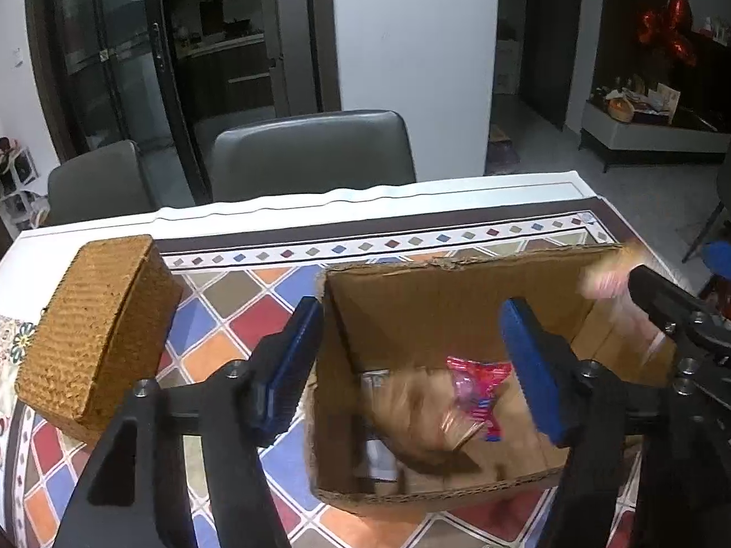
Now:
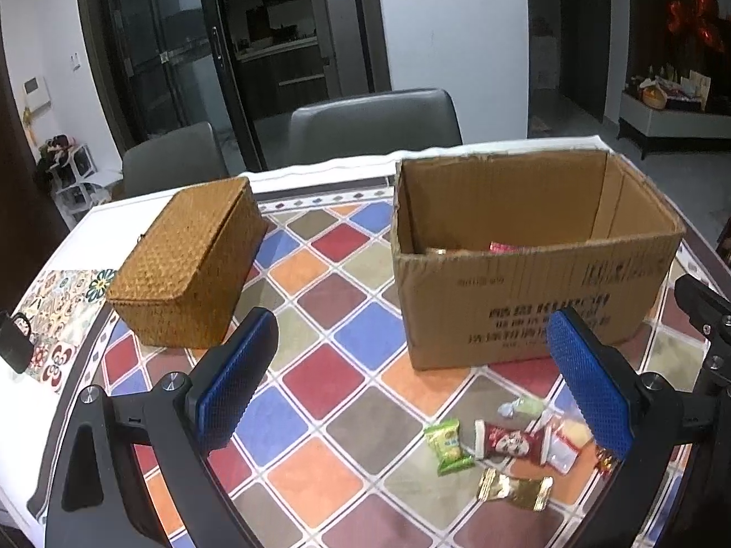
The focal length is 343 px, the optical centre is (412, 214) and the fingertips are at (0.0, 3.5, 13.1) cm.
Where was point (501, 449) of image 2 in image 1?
out of view
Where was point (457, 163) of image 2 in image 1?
[406, 273]
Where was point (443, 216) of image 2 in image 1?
[386, 332]
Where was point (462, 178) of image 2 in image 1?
[415, 290]
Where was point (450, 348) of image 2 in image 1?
[396, 494]
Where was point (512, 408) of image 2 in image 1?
out of view
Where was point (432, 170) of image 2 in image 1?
[371, 282]
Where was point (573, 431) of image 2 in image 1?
out of view
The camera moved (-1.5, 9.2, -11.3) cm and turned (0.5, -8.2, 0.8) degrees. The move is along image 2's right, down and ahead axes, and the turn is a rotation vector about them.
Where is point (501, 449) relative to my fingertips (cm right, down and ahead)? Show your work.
Same point in image 1: out of view, so can't triangulate
Depth ≈ 22.1 cm
Right of the camera ≈ 7.2 cm
Down from the camera ≈ 18.9 cm
From the fingertips = (right, down, depth) − fingertips = (7.2, 18.9, 22.1) − (0.0, 3.5, 13.1) = (7.2, 15.4, 9.0) cm
Between the fingers? no
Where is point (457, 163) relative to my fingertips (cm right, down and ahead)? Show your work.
Same point in image 1: (406, 273)
Lens distortion: small
Without the rotation = (406, 273) rotated by (-0.5, 8.2, -0.8) degrees = (456, 276)
Parallax in y = 276 − 163 = 113 px
Pixels from centre = 276 − 214 = 62 px
Depth = (focal length × move down − pixels from centre × move ahead) / parallax = (343 × 9.2 − 62 × (-11.3)) / 113 = (3155.6 − (-700.6)) / 113 = 3856.2 / 113 = 34.1 cm
Right of the camera = (x − centre x) × depth / focal length = (457 − 412) × 34.1 / 343 = 4.5 cm
Down from the camera = (y − centre y) × depth / focal length = (163 − 214) × 34.1 / 343 = -5.1 cm
From the fingertips = (right, down, depth) − fingertips = (4.5, -5.1, 34.1) − (0.0, 3.5, 13.1) = (4.5, -8.6, 21.0) cm
Between the fingers? no
